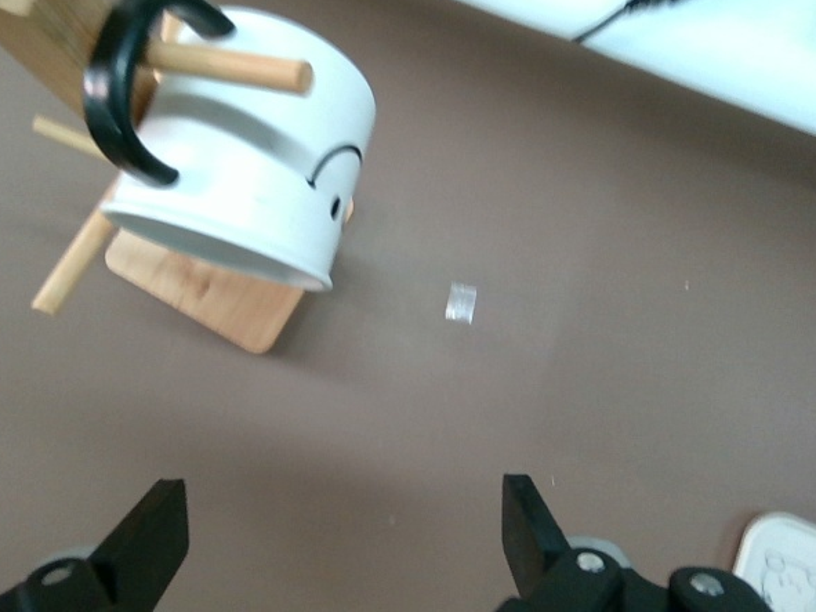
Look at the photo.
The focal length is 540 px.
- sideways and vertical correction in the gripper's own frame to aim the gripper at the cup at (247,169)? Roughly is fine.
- 4cm left / 10cm up.
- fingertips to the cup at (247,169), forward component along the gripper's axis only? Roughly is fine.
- 3cm.
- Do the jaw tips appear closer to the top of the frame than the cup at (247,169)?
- No.
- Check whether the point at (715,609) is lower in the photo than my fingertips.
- Yes.
